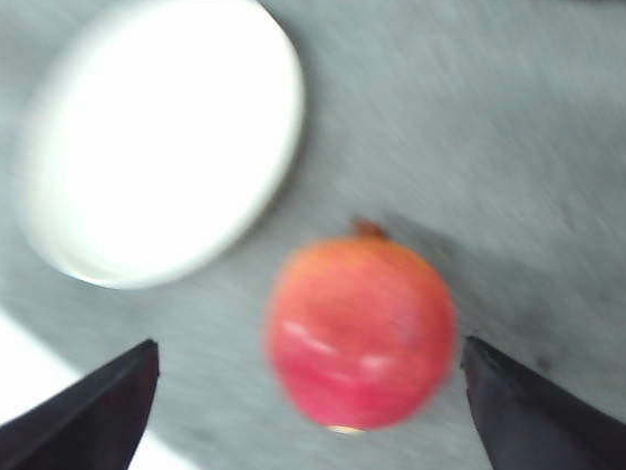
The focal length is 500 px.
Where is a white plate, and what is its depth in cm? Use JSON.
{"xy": [161, 130], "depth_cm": 33.9}
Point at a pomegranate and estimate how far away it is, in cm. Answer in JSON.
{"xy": [360, 334], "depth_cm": 17.6}
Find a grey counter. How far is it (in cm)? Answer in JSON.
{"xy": [523, 156], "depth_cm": 24.0}
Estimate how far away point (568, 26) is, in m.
0.25
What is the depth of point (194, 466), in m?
0.27
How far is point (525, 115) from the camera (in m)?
0.24
